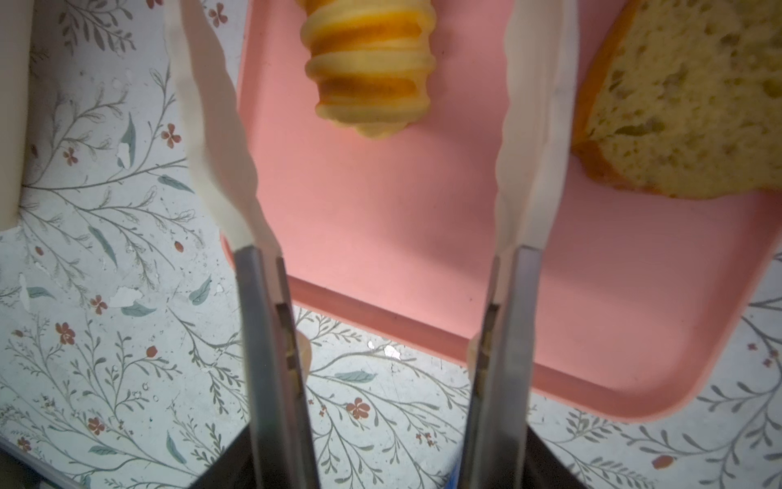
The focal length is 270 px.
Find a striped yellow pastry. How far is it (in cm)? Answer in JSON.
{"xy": [370, 65], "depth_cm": 10.8}
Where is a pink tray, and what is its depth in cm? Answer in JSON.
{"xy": [378, 211], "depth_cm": 15.8}
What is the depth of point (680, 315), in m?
0.140
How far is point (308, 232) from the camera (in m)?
0.168
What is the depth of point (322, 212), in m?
0.164
